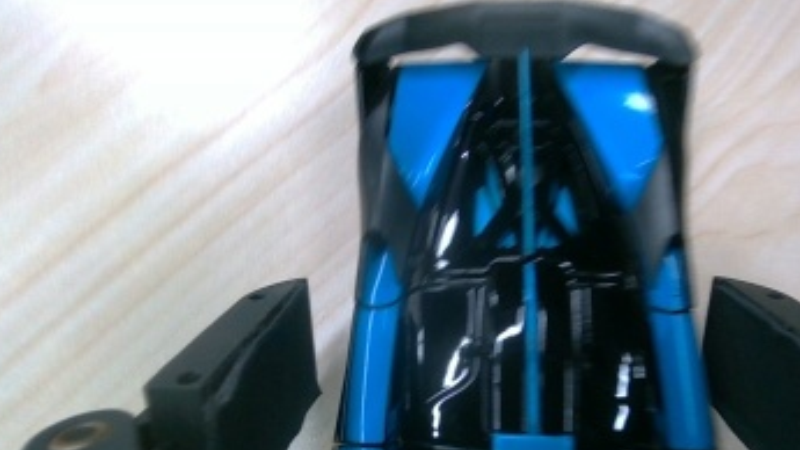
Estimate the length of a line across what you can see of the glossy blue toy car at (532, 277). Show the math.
Actual size ~ 5.3 cm
Edges: (360, 277), (687, 277)
Size in pixels = 687 - 360 = 327 px
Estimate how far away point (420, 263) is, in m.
0.083
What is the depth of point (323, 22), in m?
0.150
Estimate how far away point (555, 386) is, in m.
0.075
